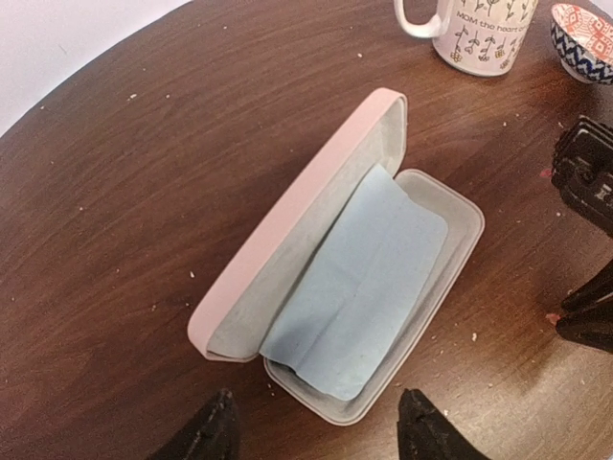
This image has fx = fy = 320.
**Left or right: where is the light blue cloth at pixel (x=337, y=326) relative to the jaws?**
right

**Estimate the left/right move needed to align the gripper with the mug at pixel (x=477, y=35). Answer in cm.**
right 13.4

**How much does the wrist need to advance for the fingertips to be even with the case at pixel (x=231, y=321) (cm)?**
4.1

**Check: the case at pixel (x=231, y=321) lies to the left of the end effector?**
yes

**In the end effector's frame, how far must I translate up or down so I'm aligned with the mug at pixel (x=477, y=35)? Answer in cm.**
up 15.6

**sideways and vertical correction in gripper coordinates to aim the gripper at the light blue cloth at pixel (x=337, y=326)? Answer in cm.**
right 1.1 / down 3.4

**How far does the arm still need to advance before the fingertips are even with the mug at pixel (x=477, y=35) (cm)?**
20.2

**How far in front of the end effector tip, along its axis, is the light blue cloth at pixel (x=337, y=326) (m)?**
0.082

